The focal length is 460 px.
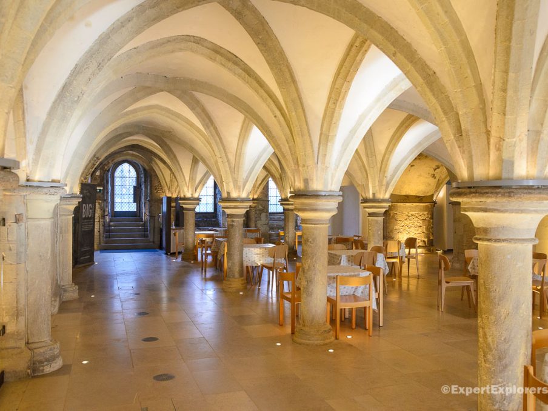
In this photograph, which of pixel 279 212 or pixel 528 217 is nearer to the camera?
pixel 528 217

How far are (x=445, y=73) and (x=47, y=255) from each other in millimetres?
4000

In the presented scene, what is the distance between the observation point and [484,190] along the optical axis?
307 cm

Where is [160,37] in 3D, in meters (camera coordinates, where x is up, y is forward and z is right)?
(1.91, 5.22, -1.29)

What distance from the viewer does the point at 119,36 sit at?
418 centimetres

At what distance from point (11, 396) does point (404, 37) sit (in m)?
4.42

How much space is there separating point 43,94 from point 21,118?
0.94ft

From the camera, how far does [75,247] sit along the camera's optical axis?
11887mm

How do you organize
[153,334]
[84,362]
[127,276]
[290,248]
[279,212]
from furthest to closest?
[279,212], [290,248], [127,276], [153,334], [84,362]

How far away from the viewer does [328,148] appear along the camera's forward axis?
5477 millimetres

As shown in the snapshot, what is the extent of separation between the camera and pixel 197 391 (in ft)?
12.7

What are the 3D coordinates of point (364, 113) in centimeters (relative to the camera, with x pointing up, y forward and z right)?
(114, 566, 112)

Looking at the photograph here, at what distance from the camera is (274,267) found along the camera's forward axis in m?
8.24

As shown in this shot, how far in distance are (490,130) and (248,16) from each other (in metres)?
2.77

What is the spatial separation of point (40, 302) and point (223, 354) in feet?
6.17

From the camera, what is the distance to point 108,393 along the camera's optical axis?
384cm

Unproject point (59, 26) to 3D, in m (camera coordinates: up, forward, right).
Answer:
(1.14, 2.93, -1.37)

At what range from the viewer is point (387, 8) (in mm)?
3761

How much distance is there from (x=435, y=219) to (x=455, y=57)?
1316 cm

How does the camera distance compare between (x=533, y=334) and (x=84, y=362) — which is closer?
(x=533, y=334)

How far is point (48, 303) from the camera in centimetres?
459

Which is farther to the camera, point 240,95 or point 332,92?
point 240,95

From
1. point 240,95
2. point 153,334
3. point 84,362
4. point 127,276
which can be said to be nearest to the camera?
point 84,362
